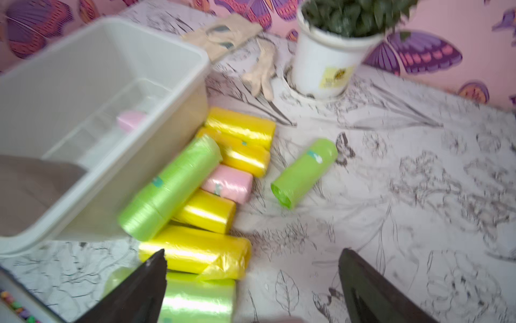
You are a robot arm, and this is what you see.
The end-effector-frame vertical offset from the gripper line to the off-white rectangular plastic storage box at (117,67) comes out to 7.9cm up.
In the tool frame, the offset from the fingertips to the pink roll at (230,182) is 3.9cm left, 6.9cm down and 17.5cm forward.
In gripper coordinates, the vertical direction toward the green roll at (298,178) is down.
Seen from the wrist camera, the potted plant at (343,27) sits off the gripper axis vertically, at 13.5cm up.
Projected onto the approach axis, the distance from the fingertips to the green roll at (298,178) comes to 18.5cm.
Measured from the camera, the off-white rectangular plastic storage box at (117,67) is 33.1cm away.
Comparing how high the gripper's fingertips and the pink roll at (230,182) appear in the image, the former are lower.
